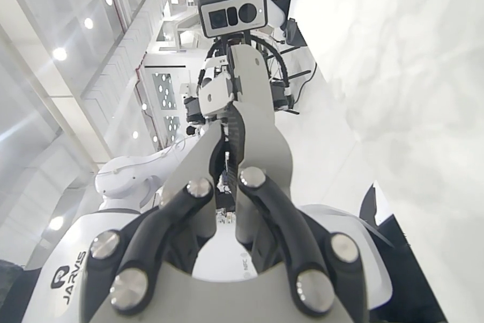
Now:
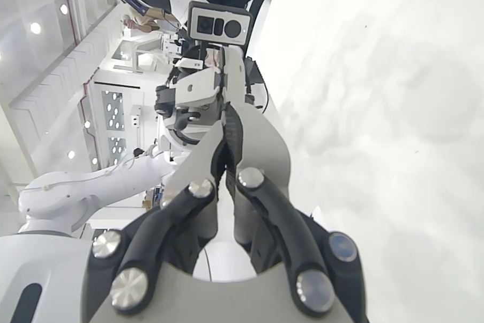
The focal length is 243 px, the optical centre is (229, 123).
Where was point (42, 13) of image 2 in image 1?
[91, 8]
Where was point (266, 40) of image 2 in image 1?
[307, 0]
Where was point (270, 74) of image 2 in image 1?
[314, 40]
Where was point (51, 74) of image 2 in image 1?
[107, 64]
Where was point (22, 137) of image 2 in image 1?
[94, 123]
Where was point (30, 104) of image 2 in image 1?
[96, 93]
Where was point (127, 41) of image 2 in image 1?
[168, 21]
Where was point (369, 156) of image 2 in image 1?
[439, 135]
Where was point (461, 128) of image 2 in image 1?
out of view
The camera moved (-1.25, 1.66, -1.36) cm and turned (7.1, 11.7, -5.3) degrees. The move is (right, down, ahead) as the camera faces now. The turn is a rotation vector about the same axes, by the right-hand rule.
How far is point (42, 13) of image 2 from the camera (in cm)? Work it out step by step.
In image 1: (91, 8)
Lens distortion: too large to triangulate
Depth by eye ≈ 445.1 cm
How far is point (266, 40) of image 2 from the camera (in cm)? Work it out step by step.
In image 1: (307, 0)
Lens distortion: small
Without the rotation = (307, 0) rotated by (-7.1, -11.7, 5.3) degrees = (261, 45)
Disparity in x = 261 - 266 = -5 px, too small to triangulate
Depth by eye ≈ 54.7 cm
